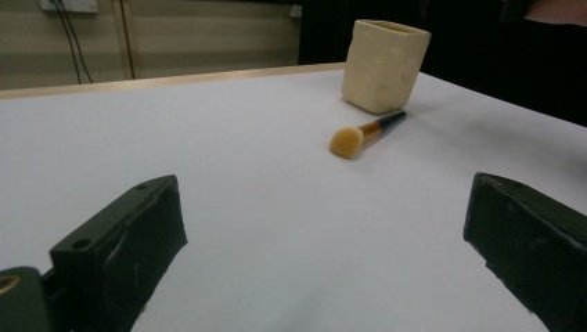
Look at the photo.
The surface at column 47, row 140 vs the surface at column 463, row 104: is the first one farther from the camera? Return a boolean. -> False
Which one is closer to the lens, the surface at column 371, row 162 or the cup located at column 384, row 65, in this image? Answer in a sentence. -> Of the surface at column 371, row 162 and the cup located at column 384, row 65, the lower depth value goes to the surface at column 371, row 162.
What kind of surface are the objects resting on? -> a plain white tabletop
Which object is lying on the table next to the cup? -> a makeup brush
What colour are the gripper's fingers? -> black or very dark green
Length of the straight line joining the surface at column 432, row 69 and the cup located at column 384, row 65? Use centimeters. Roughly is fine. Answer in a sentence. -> The distance of the surface at column 432, row 69 from the cup located at column 384, row 65 is about 63 cm.
